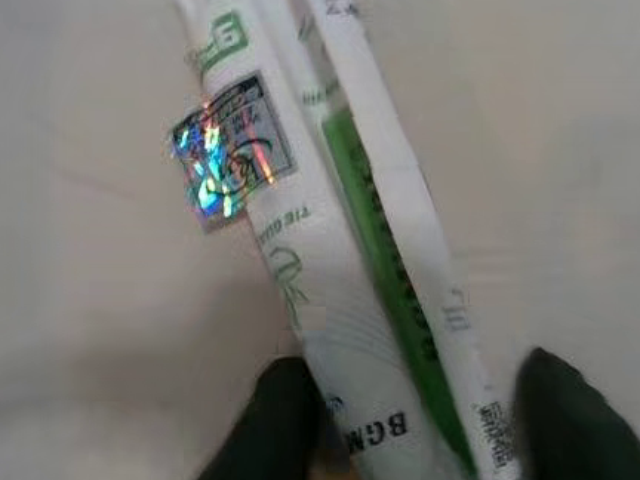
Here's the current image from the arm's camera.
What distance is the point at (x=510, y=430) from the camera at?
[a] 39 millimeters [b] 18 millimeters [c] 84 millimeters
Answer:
c
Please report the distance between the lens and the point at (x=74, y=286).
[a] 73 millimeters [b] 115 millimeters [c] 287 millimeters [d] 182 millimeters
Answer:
b
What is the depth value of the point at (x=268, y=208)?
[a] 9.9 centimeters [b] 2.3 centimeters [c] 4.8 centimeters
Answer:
a
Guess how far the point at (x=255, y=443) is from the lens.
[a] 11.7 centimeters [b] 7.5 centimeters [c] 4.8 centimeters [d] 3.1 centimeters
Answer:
b
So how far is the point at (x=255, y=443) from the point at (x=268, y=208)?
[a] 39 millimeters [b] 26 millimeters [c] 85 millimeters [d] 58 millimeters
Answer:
a
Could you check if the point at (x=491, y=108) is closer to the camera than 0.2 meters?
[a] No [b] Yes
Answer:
b
